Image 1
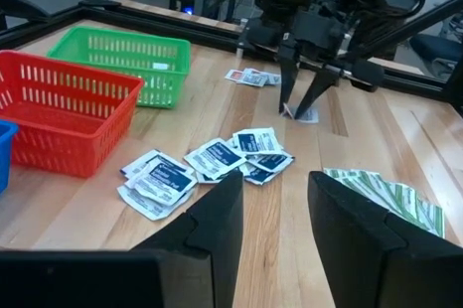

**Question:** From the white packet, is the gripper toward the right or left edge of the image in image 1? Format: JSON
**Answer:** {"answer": "right"}

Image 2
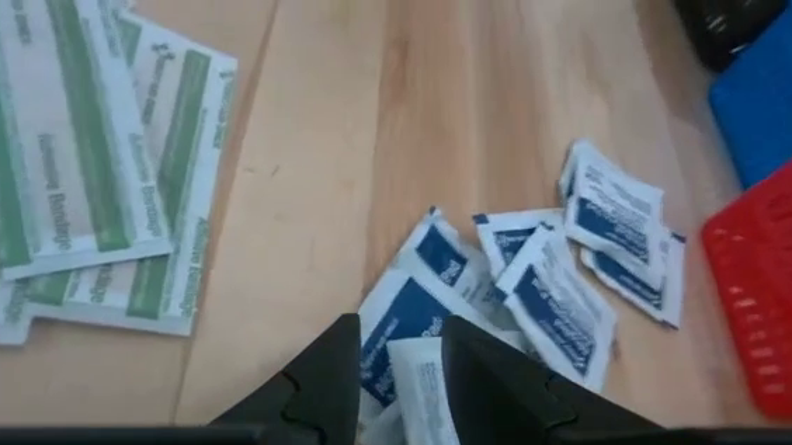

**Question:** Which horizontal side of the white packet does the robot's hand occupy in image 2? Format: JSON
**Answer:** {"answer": "right"}

